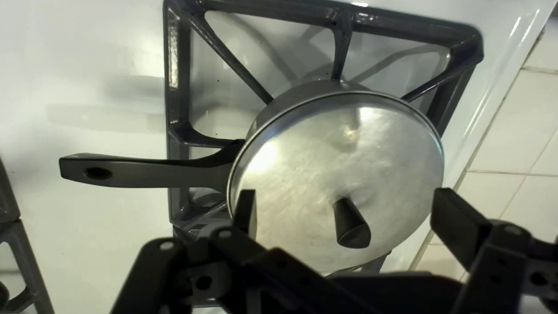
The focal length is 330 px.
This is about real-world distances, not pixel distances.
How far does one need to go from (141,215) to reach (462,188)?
1.190ft

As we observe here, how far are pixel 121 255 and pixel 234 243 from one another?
326mm

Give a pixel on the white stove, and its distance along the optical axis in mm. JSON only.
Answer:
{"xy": [84, 247], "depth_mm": 362}

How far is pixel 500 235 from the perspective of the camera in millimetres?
110

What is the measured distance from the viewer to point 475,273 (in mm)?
86

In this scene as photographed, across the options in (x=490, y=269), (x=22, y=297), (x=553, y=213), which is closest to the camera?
(x=490, y=269)

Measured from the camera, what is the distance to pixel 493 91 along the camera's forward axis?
0.314 m

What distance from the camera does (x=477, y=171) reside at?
1.205 ft

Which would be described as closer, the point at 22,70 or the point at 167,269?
the point at 167,269

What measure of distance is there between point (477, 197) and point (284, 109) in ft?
1.014

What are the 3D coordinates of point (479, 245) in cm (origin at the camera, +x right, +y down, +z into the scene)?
(7.5, 3.3, 12.0)

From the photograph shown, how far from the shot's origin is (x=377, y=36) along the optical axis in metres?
0.292

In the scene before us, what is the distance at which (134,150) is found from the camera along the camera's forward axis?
306 millimetres

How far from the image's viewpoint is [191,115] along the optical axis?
0.307 meters

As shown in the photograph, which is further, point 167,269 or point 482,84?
point 482,84

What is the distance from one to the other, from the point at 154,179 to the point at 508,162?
37.1 cm

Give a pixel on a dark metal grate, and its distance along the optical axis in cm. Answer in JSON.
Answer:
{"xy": [178, 95], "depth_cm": 27.8}

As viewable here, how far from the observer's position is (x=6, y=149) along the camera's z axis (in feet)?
0.950

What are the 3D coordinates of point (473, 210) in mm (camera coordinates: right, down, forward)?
(77, 21, 128)
